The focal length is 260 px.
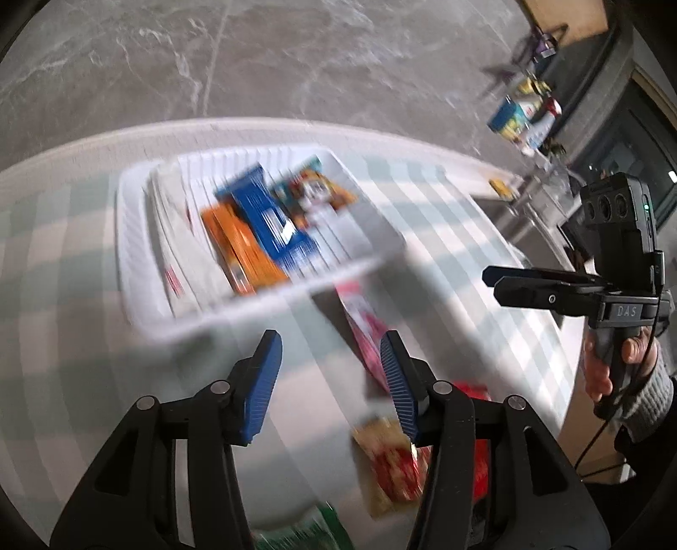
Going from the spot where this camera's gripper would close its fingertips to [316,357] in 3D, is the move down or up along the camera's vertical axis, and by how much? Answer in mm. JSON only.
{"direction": "down", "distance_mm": 41}

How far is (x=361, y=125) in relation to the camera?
0.407 meters

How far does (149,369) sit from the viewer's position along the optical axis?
0.532ft

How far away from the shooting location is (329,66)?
279 mm

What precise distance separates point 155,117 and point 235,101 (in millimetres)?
105

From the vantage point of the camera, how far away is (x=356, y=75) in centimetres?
31.0

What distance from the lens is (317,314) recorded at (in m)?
0.247

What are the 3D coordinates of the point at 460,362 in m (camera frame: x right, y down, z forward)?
(0.162, 0.113, 0.284)

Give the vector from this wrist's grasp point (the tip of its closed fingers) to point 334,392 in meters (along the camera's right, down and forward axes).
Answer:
(0.003, 0.069, 0.078)

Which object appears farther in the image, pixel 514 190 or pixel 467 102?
pixel 514 190

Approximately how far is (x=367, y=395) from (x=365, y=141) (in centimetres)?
40.6

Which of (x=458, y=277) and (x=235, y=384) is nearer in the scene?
(x=235, y=384)

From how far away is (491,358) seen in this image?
31.0 centimetres

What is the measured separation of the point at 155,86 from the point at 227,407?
31.8 cm

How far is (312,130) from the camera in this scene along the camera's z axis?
1.181 ft

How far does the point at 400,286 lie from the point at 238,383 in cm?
26.7

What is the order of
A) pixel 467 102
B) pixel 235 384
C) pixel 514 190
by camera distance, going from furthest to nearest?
pixel 514 190 > pixel 467 102 > pixel 235 384

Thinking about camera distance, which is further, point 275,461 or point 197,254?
point 197,254

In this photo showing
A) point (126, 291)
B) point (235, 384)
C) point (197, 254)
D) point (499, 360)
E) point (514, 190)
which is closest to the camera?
point (235, 384)

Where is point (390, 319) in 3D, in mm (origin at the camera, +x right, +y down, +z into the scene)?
(66, 53, 280)

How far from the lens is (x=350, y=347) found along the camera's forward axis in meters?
0.240

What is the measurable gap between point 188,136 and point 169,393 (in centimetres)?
28.4

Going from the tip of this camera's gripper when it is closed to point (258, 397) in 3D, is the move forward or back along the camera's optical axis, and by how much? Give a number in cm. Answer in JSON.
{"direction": "back", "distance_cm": 5.2}

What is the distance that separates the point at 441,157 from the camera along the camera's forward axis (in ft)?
1.943

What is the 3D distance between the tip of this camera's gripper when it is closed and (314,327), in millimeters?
110

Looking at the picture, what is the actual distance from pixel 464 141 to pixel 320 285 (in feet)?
2.130

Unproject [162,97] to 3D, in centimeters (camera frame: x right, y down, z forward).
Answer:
(-19.2, -20.0, 20.1)
